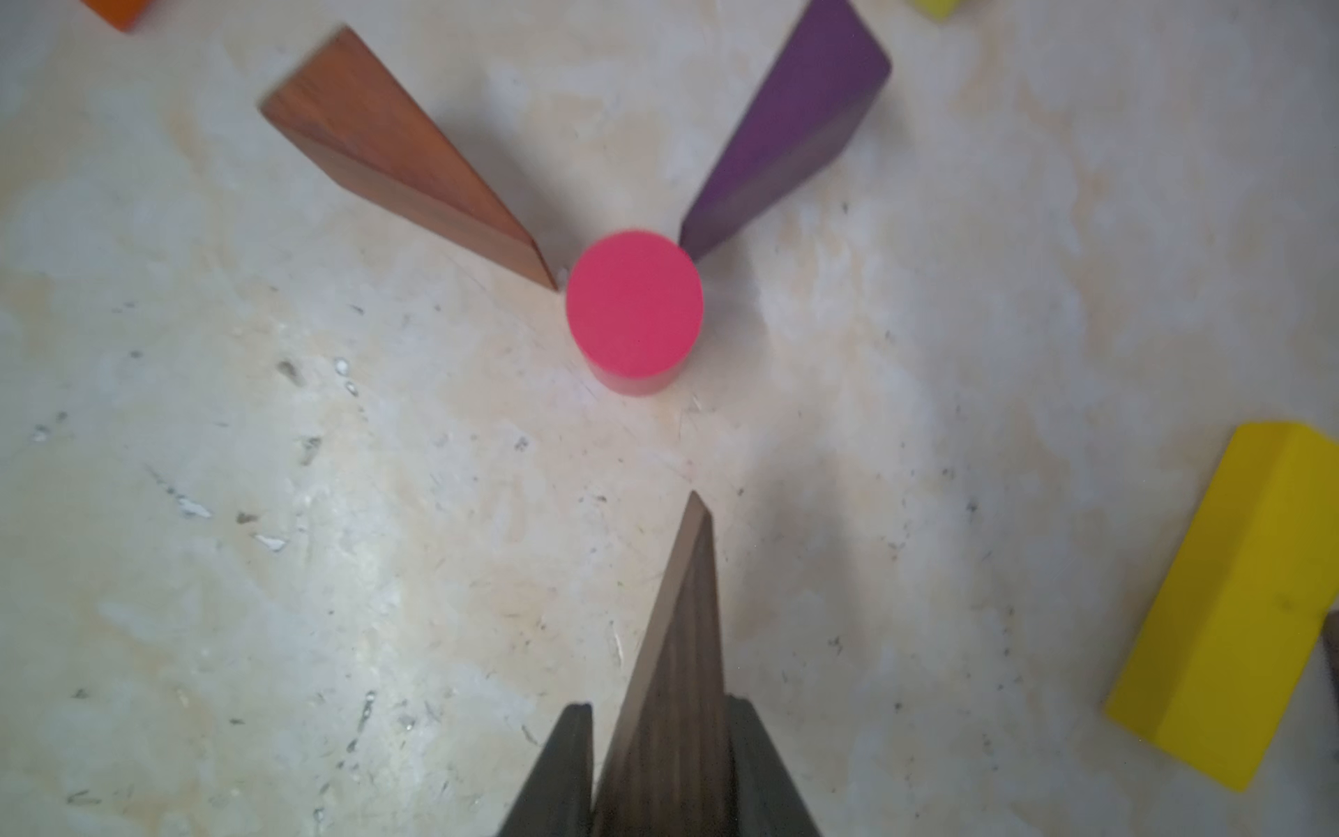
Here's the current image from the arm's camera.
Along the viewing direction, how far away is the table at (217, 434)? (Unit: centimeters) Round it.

13 cm

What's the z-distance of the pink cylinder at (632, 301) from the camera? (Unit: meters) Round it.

0.11 m

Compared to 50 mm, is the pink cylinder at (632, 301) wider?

no

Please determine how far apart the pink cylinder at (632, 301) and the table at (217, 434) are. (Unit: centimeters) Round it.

12 cm

